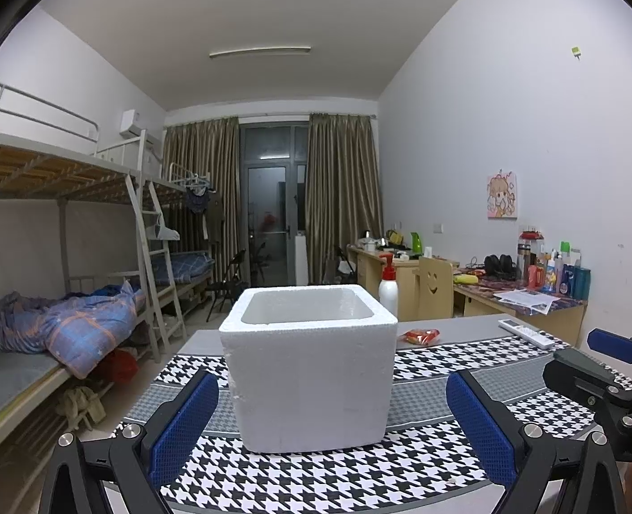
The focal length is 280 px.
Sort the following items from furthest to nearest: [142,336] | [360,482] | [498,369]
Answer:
1. [142,336]
2. [498,369]
3. [360,482]

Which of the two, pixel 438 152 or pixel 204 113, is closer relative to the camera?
pixel 438 152

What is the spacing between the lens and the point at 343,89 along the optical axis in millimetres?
3600

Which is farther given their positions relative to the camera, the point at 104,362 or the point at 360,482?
the point at 104,362

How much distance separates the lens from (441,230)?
2302 mm

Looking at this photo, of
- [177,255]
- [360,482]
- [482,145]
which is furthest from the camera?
[177,255]

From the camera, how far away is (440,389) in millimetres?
375

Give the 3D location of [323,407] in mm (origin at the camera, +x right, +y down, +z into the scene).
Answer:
(6, 150, 248)

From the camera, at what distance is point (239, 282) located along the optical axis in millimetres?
3397

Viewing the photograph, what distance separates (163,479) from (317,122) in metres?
4.354

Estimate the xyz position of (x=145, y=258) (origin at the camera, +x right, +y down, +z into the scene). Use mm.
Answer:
(-1156, -23, 1613)

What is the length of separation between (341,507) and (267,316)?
0.904ft

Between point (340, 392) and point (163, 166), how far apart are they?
4545mm

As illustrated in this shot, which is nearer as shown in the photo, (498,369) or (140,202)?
(498,369)

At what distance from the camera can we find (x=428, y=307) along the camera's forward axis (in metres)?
1.382

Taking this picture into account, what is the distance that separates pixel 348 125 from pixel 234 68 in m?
1.907

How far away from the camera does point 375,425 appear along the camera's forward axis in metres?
0.258

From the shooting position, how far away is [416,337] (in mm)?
547

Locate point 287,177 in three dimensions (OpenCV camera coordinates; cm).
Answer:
(-43.8, -121.2, 409.0)

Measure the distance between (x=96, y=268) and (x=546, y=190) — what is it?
3748 mm

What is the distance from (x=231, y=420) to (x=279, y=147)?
421.3 centimetres

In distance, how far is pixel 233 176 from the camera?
12.557 feet

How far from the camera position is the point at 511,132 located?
4.193ft
